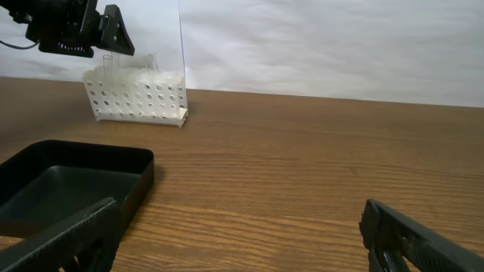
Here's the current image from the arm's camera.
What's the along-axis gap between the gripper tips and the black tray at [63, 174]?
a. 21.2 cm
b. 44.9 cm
a.
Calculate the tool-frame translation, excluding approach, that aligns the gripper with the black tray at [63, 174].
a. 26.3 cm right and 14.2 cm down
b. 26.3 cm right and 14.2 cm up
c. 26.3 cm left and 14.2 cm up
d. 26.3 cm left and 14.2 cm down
d.
